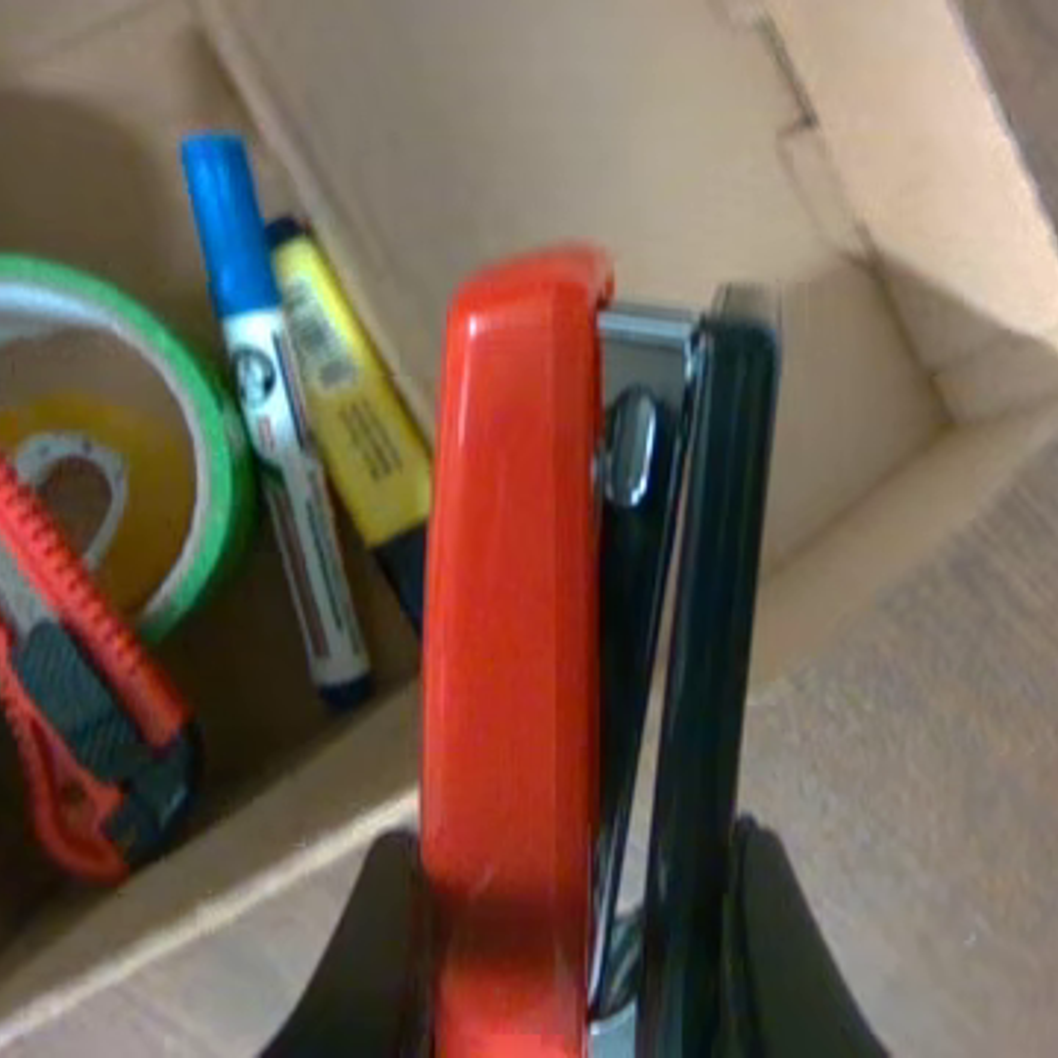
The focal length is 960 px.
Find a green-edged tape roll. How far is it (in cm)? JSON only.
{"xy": [101, 401], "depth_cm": 23.6}
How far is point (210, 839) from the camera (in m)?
0.20
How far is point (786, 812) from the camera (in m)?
0.28
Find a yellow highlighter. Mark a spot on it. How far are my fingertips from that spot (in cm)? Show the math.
Where the fingertips would meet: at (577, 876), depth ≈ 9.5 cm
Yellow highlighter: at (368, 439), depth ≈ 23.8 cm
Forward = object depth - fingertip depth = 23.8 - 9.5 = 14.3 cm
Right of the fingertips ≈ -5.2 cm
Down from the fingertips ≈ -5.6 cm
Total distance = sqrt(forward^2 + right^2 + down^2) = sqrt(14.3^2 + (-5.2)^2 + (-5.6)^2) = 16.2 cm
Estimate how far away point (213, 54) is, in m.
0.24
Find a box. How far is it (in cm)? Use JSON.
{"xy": [759, 142], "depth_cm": 23.9}
